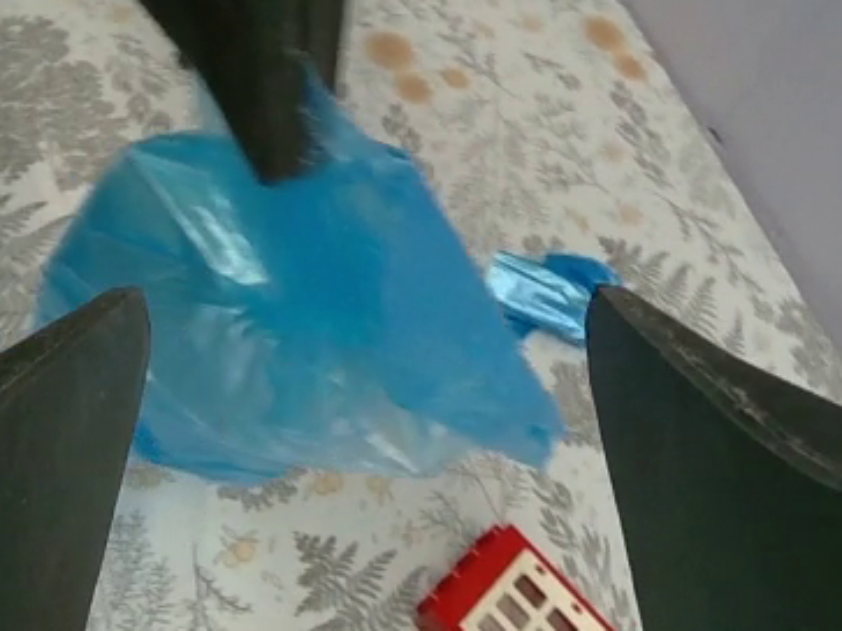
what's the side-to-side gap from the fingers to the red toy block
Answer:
From here, 0.066 metres to the right.
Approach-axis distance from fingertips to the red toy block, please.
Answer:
Roughly 0.041 metres.
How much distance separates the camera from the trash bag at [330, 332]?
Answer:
0.199 metres, roughly.
